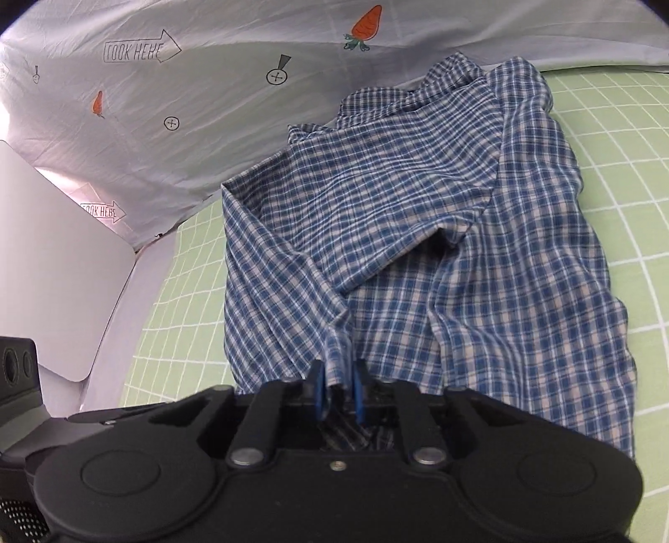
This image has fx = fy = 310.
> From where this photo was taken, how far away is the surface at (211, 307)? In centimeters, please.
Looks like 33.8 cm.
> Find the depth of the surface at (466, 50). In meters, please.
It's roughly 0.277 m from the lens.
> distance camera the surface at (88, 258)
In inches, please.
Somewhere near 22.3 in.
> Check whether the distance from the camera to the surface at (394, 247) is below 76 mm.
no
